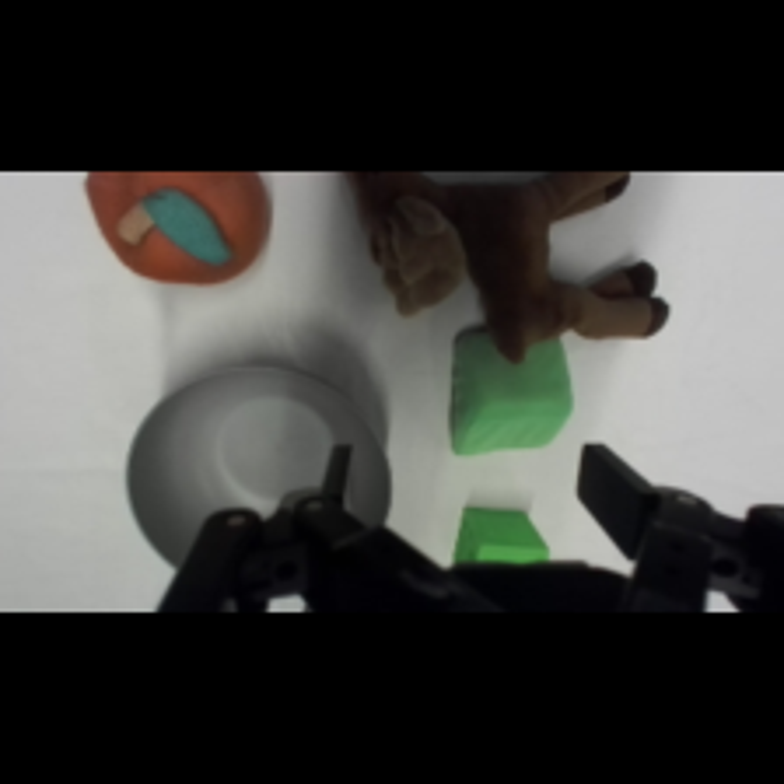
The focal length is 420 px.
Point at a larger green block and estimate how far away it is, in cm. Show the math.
Pixel: (495, 404)
Edges: (453, 393), (572, 393)
Apparent size = 572 − 453 = 119 px
Physical size ≈ 8.3 cm
Depth = focal length × physical size ÷ apparent size = 420 × 8.3 ÷ 119 = 29.3 cm
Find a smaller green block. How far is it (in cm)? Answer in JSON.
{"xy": [484, 533], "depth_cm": 33.7}
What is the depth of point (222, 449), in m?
0.334
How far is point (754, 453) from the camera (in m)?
0.371
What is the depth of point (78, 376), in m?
0.313
